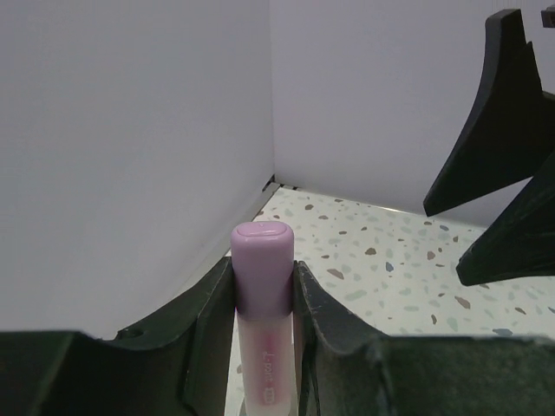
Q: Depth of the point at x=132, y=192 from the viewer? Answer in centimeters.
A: Measured from the camera, the point at x=132, y=192 is 36.0 centimeters away.
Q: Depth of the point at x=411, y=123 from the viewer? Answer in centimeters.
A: Measured from the camera, the point at x=411, y=123 is 57.4 centimeters away.
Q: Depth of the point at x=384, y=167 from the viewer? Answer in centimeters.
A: Measured from the camera, the point at x=384, y=167 is 63.4 centimeters away.
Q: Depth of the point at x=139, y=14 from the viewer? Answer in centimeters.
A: Measured from the camera, the point at x=139, y=14 is 32.0 centimeters away.
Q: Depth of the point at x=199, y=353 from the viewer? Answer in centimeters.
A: Measured from the camera, the point at x=199, y=353 is 7.1 centimeters away.
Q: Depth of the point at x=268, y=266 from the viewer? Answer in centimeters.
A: Measured from the camera, the point at x=268, y=266 is 12.3 centimeters away.
